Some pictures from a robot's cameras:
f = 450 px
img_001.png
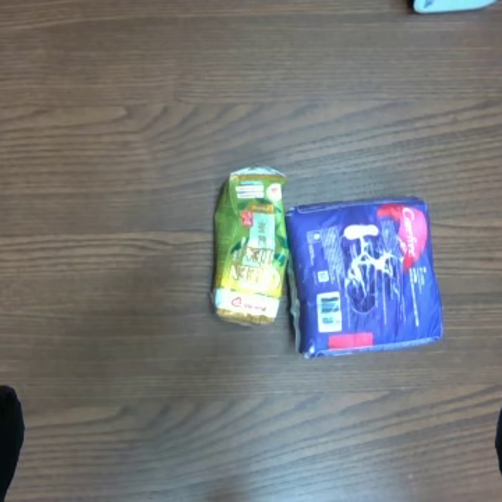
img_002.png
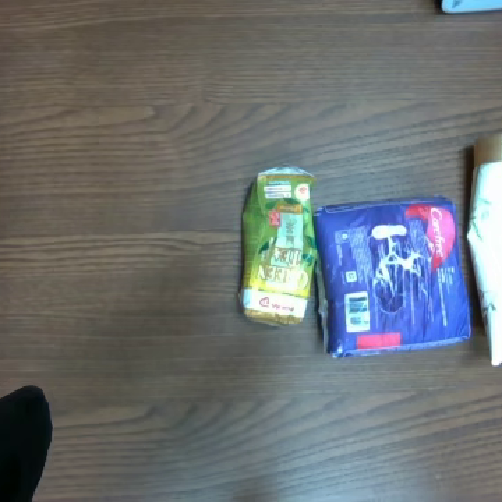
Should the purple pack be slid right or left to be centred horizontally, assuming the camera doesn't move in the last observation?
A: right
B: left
B
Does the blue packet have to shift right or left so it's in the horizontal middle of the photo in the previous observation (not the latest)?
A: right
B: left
B
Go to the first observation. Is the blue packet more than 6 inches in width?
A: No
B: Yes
A
